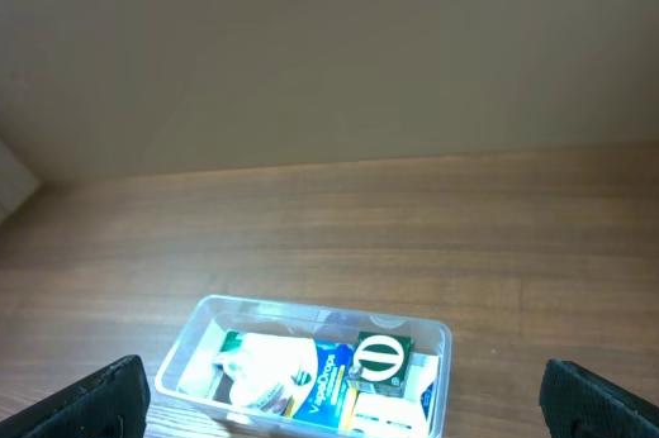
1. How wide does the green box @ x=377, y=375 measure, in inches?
2.4
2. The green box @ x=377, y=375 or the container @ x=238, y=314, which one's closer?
green box
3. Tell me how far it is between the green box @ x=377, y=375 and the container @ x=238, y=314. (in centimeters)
20.7
